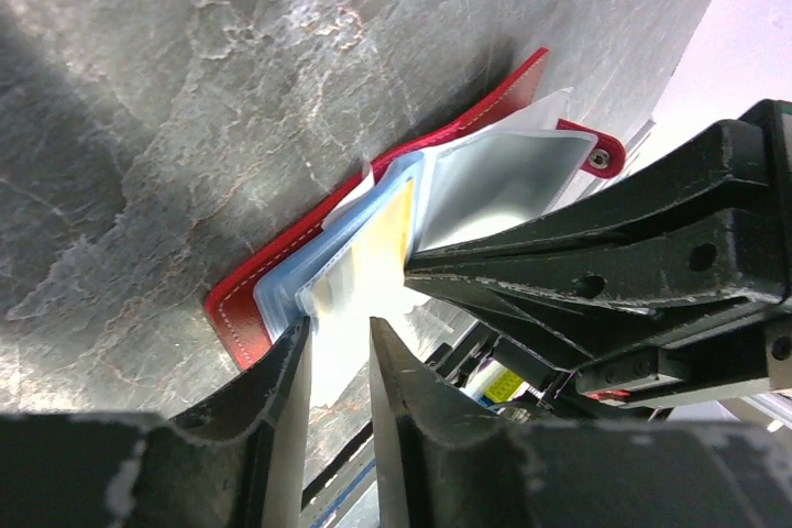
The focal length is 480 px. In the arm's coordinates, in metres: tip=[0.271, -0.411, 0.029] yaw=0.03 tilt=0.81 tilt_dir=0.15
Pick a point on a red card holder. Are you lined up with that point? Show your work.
Red card holder: at (233, 314)
Where the gripper would land if lowered vertically: (321, 310)
Offset right in the image ≈ -0.026 m
Offset up in the image ≈ 0.015 m
Image right, in the arm's axes = (cos(yaw), sin(yaw)) = (cos(0.03), sin(0.03)) = (1.000, 0.030)
Image up, in the arm's axes = (-sin(yaw), cos(yaw)) = (-0.030, 1.000)
Move = offset right × image right + offset up × image up = -0.026 × (1.000, 0.030) + 0.015 × (-0.030, 1.000) = (-0.026, 0.014) m
Target = tip + move = (0.271, -0.411) + (-0.026, 0.014) = (0.245, -0.397) m
Distance to move = √((-0.026)² + 0.014²) = 0.030 m
Lined up (within 0.02 m)? 0.030 ≥ 0.02, so no
